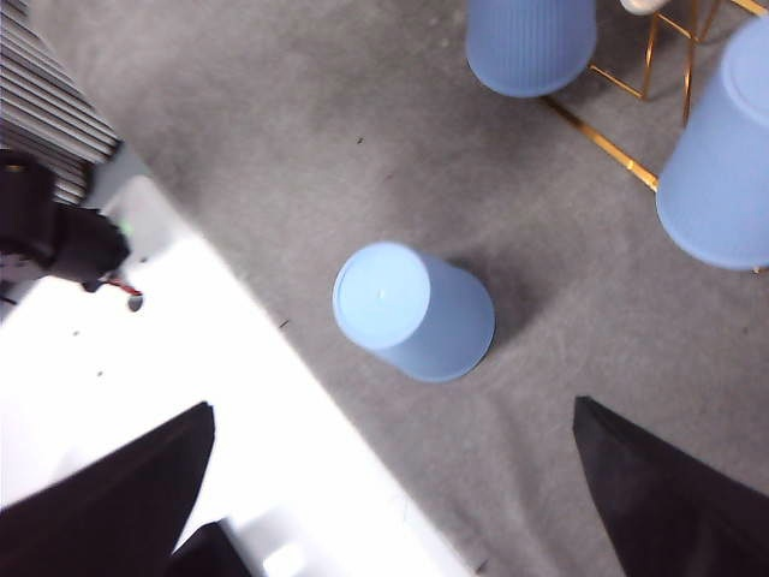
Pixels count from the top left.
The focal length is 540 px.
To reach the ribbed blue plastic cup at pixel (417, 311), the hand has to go right.
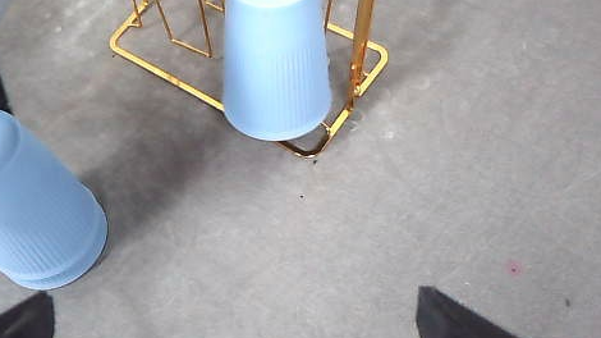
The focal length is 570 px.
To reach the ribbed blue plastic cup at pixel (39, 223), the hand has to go left.
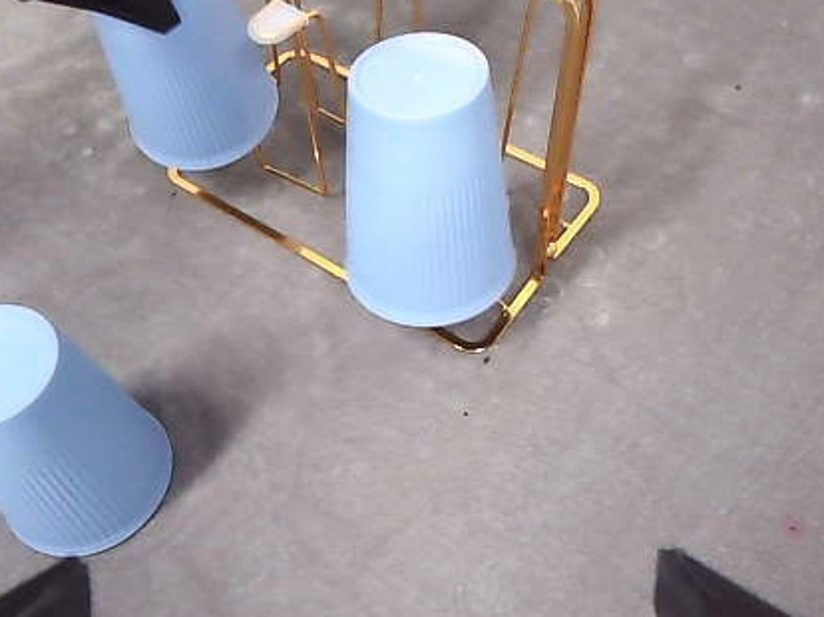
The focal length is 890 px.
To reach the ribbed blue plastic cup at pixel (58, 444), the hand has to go left.
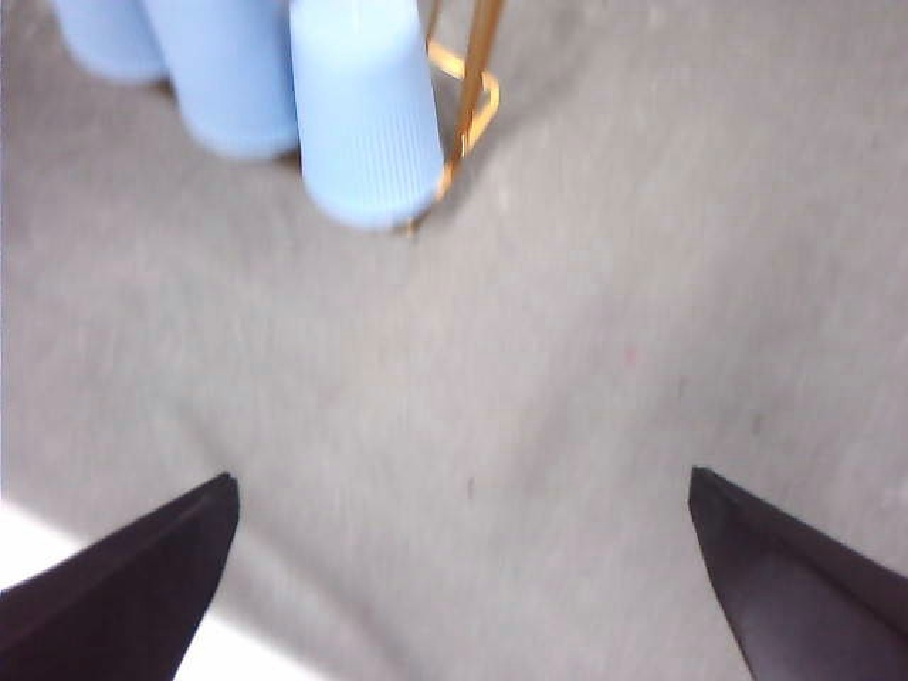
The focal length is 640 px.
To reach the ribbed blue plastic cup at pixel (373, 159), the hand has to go left.
